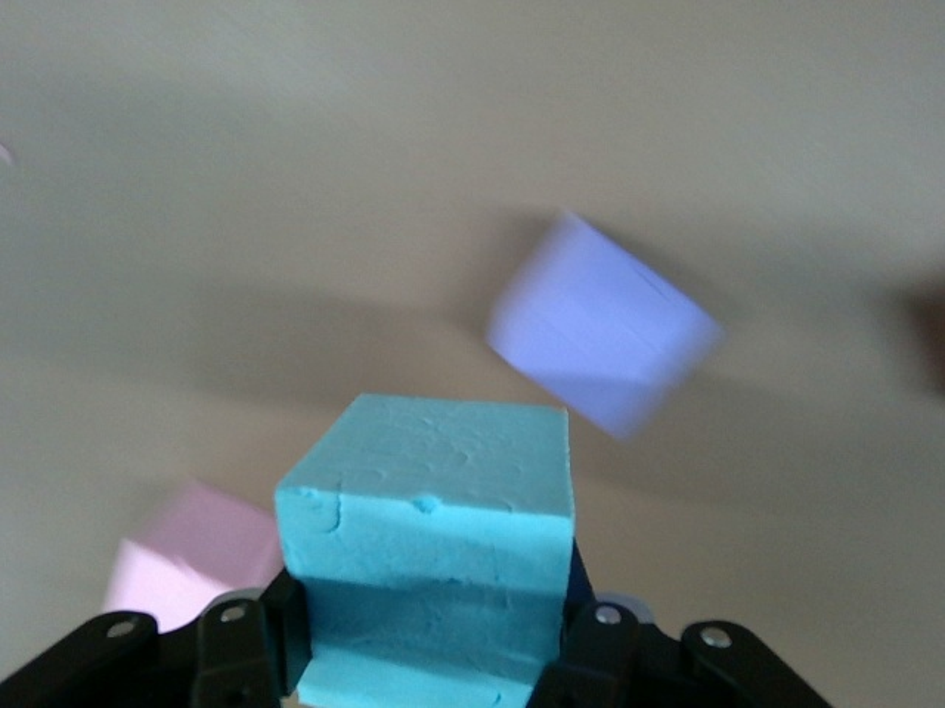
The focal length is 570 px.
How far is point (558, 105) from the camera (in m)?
0.245
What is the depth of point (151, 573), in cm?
27.6
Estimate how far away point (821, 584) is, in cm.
31.2
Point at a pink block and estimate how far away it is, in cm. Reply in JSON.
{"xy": [208, 546], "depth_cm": 29.6}
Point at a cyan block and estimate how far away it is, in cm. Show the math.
Location: (424, 516)
Endpoints: (284, 551), (570, 551)
Size in pixels = 570 - 284 = 286 px
Real size ≈ 6.1 cm
Depth = focal length × real size / size in pixels = 570 × 6.1 / 286 = 12.2 cm
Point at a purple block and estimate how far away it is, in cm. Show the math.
Location: (588, 323)
Endpoints: (553, 392), (647, 267)
Size in pixels = √((647 - 553)² + (392 - 267)²) = 156 px
Real size ≈ 5.6 cm
Depth = focal length × real size / size in pixels = 570 × 5.6 / 156 = 20.5 cm
